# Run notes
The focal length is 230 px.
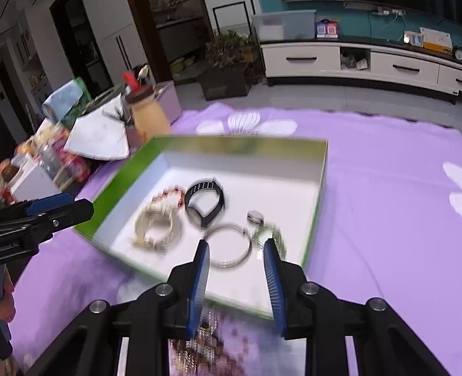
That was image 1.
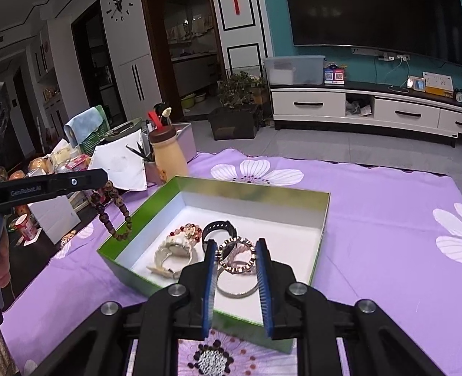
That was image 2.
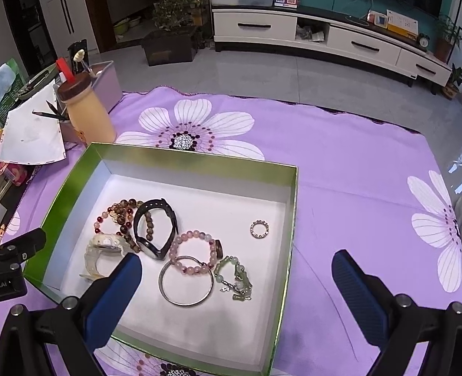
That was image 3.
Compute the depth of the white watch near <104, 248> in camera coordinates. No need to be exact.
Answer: 0.23 meters
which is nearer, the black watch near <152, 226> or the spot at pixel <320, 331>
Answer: the spot at pixel <320, 331>
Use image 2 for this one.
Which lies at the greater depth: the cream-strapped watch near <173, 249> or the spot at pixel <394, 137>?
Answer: the spot at pixel <394, 137>
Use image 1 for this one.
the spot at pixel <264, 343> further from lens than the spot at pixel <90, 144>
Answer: no
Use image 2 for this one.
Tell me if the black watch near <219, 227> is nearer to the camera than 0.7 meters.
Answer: yes
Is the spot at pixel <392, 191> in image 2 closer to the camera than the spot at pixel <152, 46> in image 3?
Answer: yes
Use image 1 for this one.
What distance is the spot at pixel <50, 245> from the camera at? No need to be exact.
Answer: 0.34 meters
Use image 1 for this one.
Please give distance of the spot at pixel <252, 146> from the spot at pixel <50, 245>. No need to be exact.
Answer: 0.43 meters
